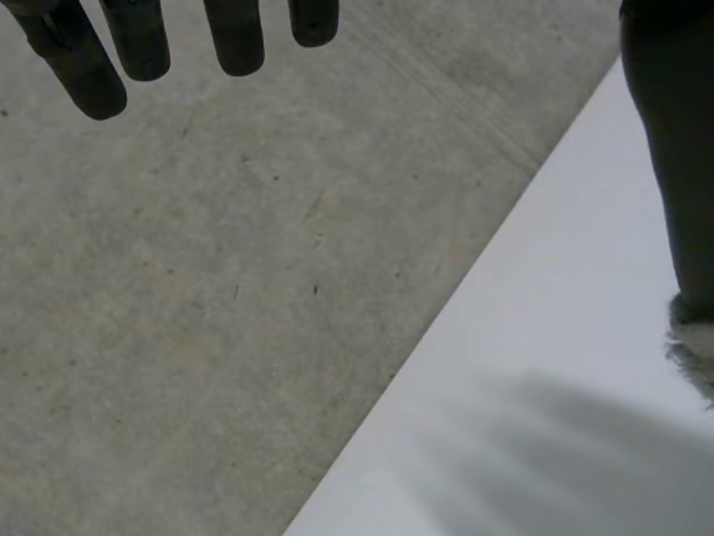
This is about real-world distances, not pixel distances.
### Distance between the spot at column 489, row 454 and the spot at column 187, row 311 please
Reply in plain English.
The distance separating the spot at column 489, row 454 and the spot at column 187, row 311 is roughly 0.259 meters.

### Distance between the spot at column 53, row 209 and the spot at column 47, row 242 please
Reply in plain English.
The distance separating the spot at column 53, row 209 and the spot at column 47, row 242 is roughly 0.025 meters.

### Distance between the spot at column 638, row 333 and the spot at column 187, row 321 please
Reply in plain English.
The distance separating the spot at column 638, row 333 and the spot at column 187, row 321 is roughly 0.322 meters.

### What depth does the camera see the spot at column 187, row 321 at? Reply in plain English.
Along the camera's viewing axis, the spot at column 187, row 321 is 0.459 meters out.

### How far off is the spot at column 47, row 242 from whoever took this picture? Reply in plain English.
The spot at column 47, row 242 lies at roughly 0.432 meters from the camera.

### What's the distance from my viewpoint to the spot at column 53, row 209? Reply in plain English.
Seen from the camera, the spot at column 53, row 209 lies at a depth of 0.432 meters.

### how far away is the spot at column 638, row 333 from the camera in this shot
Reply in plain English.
From where the picture was taken, the spot at column 638, row 333 is about 0.287 meters away.

